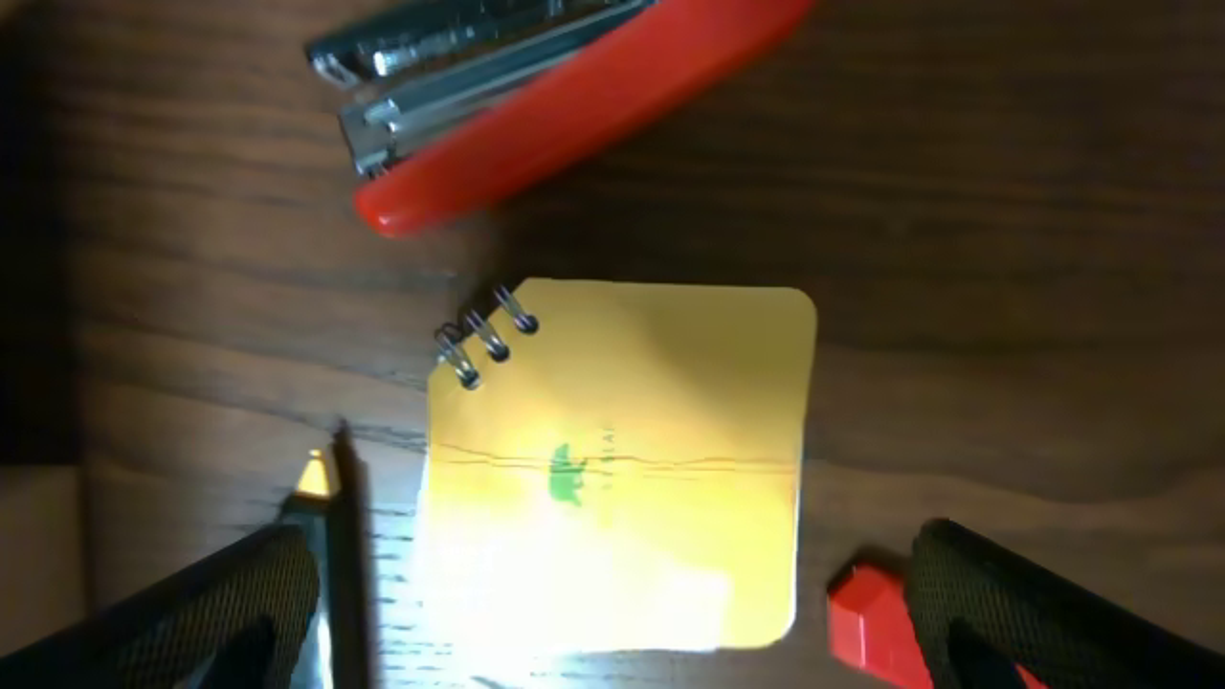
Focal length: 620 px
(1) the small yellow spiral notepad how wide
Measure in m.
Solution: Around 0.09 m.
(2) Find the depth of the red stapler. Measure in m.
Solution: Around 0.12 m.
